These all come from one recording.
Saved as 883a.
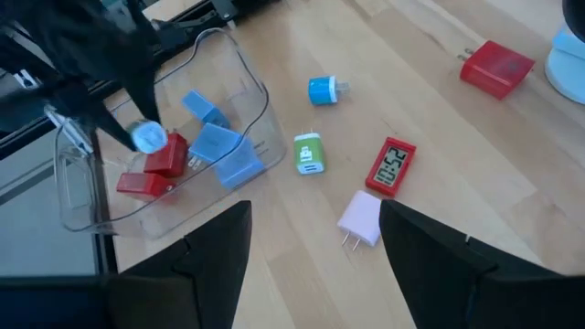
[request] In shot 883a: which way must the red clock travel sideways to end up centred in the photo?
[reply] left
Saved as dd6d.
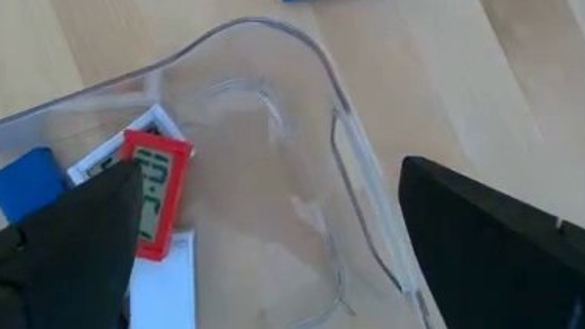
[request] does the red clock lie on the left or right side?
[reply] left
